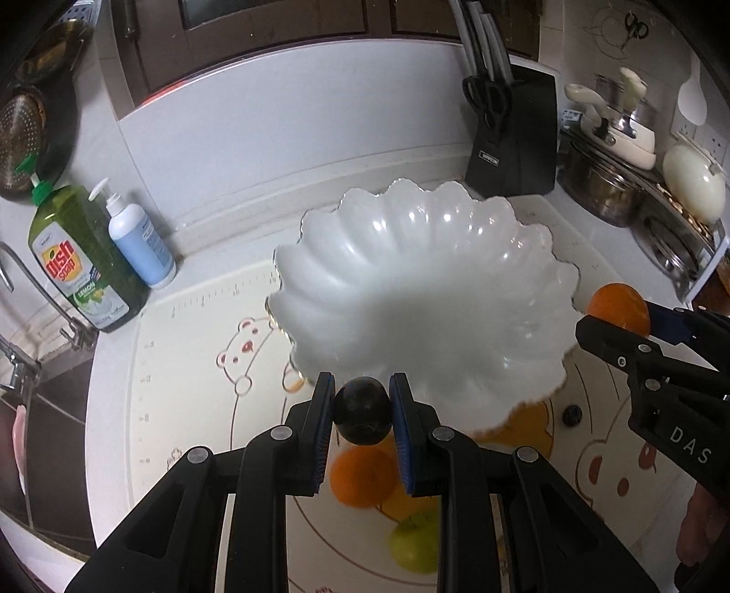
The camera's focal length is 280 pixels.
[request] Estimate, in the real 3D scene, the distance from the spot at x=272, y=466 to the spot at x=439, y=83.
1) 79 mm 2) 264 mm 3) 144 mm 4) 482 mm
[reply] 4
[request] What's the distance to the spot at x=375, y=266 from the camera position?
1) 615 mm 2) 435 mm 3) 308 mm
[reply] 3
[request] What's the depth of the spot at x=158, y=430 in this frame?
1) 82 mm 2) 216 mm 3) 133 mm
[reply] 2
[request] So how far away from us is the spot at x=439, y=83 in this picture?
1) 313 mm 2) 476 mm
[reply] 1
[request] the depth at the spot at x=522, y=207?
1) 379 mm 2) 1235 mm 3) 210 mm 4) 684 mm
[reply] 1
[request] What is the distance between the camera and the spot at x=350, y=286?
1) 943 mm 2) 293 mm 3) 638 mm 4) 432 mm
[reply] 2
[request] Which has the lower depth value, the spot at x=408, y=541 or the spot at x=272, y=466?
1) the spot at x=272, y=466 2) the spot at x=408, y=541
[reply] 1
